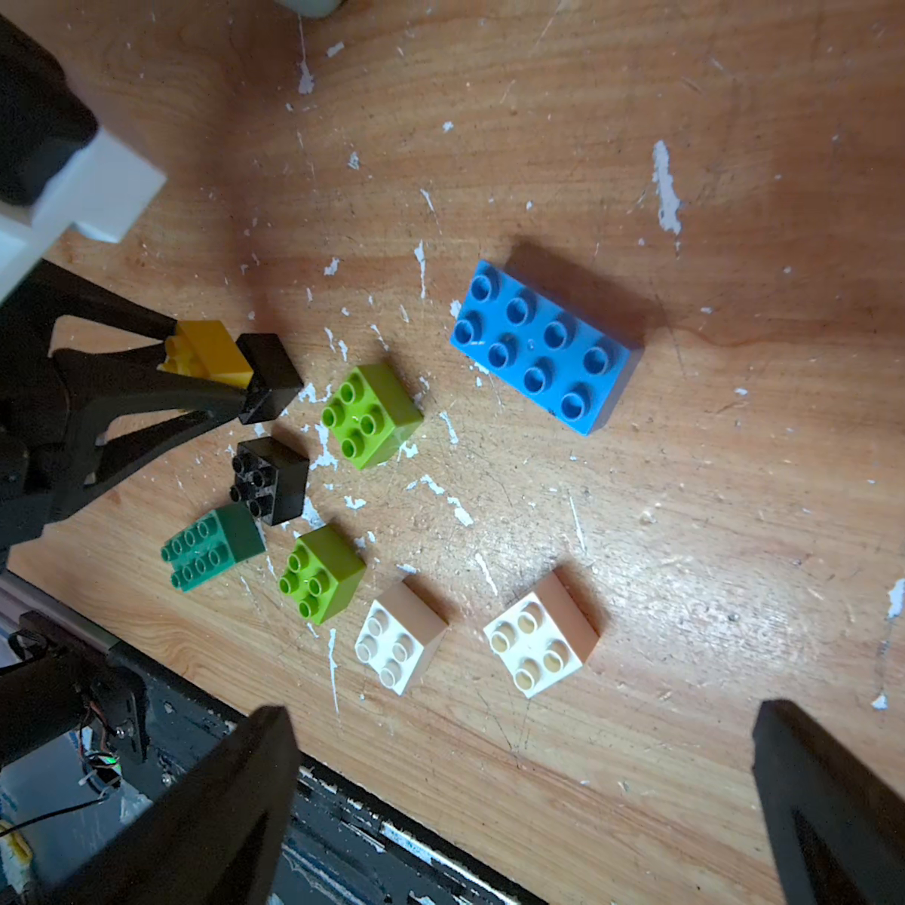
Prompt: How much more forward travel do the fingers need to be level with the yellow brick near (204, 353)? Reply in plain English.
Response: About 6.4 inches along the axis.

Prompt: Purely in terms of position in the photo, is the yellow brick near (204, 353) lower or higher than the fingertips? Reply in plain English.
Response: In the photo, the yellow brick near (204, 353) appears higher than the fingertips.

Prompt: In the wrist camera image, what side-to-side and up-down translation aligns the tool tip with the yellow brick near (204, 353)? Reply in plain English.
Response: Correction is 5.9 inches to the left and 0.7 inches up.

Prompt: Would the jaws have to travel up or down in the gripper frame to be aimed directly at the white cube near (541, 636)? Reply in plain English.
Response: To aim directly at the white cube near (541, 636), the end effector must shift, in its own frame, down.

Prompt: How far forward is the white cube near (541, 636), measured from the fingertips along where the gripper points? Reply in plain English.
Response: 3.2 inches along the approach axis.

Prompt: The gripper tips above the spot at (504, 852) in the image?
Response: Yes.

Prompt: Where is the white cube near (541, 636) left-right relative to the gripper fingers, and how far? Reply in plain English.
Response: Best guess: 0.2 inches to the right.

